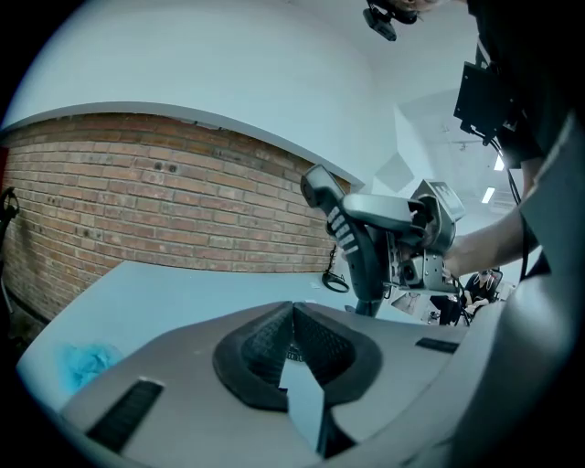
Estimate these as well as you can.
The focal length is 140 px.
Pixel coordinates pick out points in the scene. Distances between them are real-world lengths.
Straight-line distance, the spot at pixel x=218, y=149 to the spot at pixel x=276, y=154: 29.9 cm.
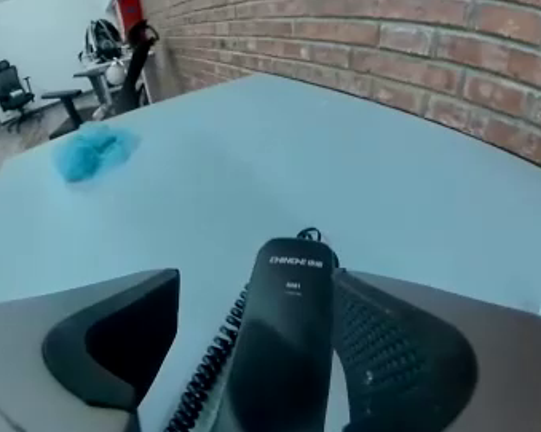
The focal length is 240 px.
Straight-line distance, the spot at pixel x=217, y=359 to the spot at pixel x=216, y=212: 15.5 cm.
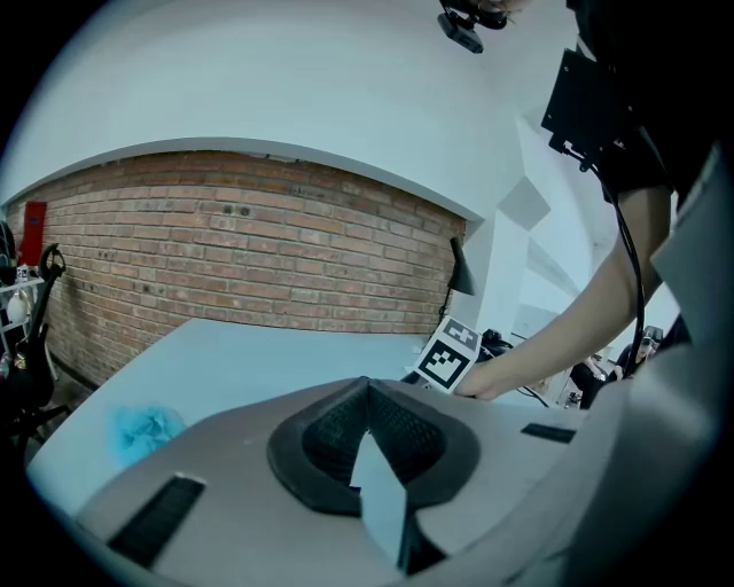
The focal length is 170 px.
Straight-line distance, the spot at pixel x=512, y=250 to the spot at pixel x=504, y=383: 93.9 cm.
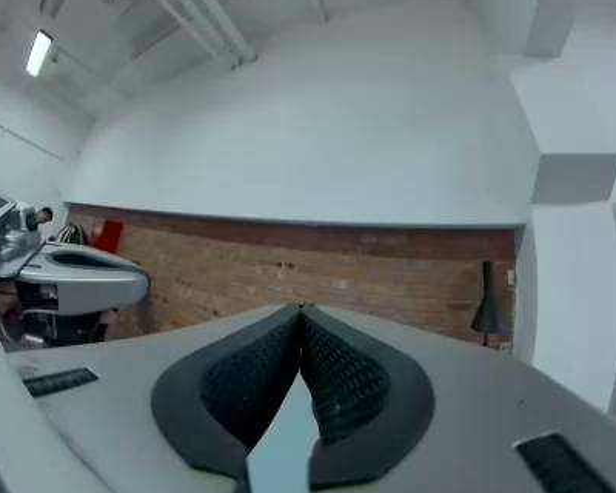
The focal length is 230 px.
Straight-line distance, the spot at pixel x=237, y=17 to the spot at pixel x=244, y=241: 198.6 cm.
